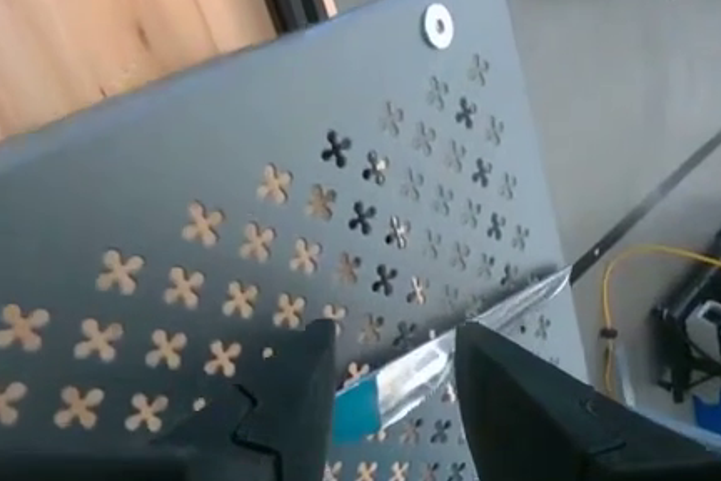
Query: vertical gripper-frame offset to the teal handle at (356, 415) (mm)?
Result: 19 mm down
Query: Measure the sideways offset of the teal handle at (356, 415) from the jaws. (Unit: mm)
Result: 10 mm to the left
